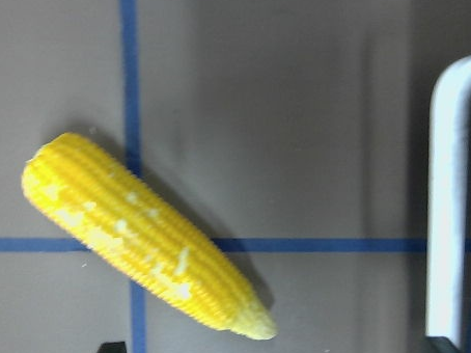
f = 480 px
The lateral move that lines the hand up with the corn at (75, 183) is 10.0cm to the left.
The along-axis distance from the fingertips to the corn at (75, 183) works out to 10.8cm.
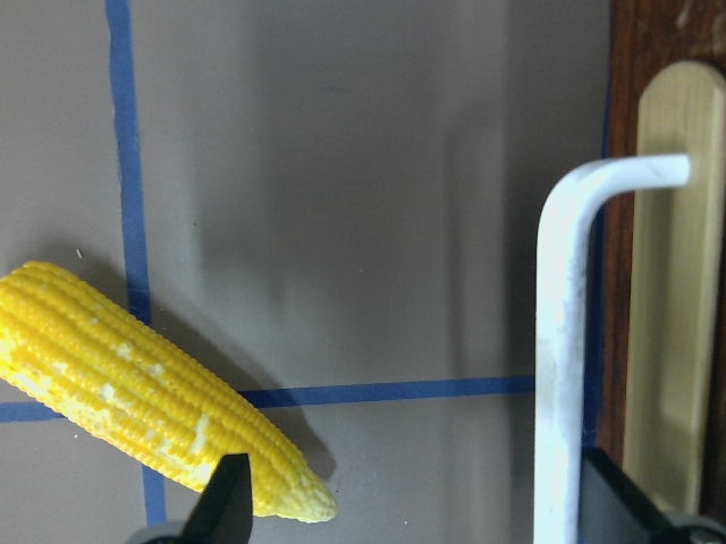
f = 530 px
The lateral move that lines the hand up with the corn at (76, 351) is 12.7cm to the left.
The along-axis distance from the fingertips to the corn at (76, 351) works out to 4.8cm.
